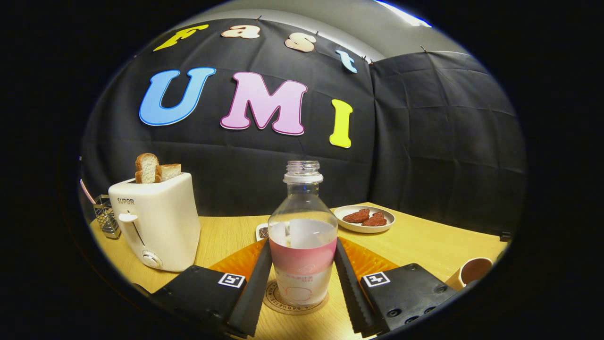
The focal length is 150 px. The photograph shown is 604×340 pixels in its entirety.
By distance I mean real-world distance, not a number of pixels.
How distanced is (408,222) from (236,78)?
880 millimetres

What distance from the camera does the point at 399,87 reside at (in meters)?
0.841

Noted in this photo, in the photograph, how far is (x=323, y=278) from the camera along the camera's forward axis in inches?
4.60

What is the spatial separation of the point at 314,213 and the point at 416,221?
1.703 ft

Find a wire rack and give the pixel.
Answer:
(105, 217)

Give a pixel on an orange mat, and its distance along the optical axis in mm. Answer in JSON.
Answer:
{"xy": [366, 257], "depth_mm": 98}

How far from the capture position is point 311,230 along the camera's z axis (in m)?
0.109

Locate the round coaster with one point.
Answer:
(278, 299)

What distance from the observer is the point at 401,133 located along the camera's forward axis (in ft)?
2.886

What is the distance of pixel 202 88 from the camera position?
14.59 inches

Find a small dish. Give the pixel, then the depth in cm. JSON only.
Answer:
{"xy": [262, 231], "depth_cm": 31.7}

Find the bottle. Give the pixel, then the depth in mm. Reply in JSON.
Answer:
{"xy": [303, 236], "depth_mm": 107}

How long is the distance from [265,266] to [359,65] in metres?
1.441

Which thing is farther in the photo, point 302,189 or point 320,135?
point 320,135

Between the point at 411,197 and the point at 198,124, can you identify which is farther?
the point at 411,197

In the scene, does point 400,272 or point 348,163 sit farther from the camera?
point 348,163

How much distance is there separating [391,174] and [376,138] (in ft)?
1.023

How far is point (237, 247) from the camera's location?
0.785ft

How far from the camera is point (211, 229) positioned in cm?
28.2

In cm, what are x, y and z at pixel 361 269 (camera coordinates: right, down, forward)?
(3.7, 7.3, 8.3)

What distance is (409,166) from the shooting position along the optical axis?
842mm

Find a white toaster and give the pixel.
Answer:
(155, 222)

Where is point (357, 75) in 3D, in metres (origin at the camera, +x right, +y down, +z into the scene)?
(0.377, -0.857, 0.873)
